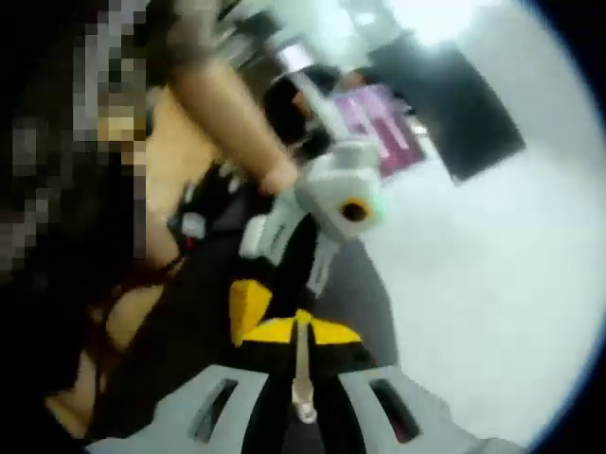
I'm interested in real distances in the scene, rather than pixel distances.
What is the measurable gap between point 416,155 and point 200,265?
2.222 ft

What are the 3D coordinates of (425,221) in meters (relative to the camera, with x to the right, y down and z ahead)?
(0.661, -0.035, 0.937)

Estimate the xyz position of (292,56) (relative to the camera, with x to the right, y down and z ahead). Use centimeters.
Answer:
(-10.7, -174.1, 147.3)

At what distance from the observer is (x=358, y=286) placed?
0.436m

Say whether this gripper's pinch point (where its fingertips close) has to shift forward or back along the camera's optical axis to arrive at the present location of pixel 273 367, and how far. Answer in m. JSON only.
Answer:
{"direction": "back", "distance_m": 0.065}

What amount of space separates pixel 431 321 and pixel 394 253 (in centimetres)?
43.6

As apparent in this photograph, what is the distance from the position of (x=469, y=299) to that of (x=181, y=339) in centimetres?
80.5

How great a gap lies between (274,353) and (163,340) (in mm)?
77

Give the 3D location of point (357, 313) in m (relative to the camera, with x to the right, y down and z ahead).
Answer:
(0.108, 0.168, 0.361)

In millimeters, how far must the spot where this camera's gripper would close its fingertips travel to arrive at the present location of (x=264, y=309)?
39

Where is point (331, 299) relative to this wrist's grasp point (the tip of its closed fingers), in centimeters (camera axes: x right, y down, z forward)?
(3.4, 5.4, 16.6)

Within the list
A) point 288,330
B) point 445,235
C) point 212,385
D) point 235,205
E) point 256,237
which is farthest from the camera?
point 445,235

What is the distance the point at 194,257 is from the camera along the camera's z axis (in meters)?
0.140

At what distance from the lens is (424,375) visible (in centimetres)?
41.7

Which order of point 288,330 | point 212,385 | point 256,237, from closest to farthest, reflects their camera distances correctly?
point 212,385 < point 288,330 < point 256,237

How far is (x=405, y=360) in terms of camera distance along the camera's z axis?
0.507 meters

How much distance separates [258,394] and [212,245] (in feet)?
0.444

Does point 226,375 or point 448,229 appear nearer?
point 226,375

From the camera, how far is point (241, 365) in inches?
2.40

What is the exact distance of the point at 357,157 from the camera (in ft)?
0.503

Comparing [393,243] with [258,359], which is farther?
[393,243]

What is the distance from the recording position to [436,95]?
449 millimetres

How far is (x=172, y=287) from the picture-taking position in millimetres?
112

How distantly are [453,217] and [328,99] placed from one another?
2.678 ft

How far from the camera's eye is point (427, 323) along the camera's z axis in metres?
0.562

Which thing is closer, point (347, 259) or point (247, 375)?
point (247, 375)

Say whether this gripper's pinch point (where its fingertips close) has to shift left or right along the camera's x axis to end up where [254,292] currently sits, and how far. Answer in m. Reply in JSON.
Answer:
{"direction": "left", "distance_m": 0.044}
